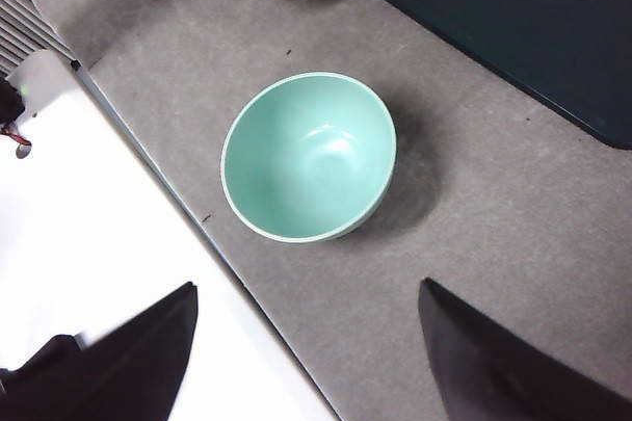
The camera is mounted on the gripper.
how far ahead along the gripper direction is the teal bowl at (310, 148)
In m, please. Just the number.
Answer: 0.240
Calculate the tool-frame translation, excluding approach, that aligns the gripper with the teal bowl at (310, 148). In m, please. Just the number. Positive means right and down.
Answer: (0.002, 0.033)
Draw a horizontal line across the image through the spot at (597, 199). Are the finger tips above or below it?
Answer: below
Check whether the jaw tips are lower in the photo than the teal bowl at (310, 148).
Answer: yes
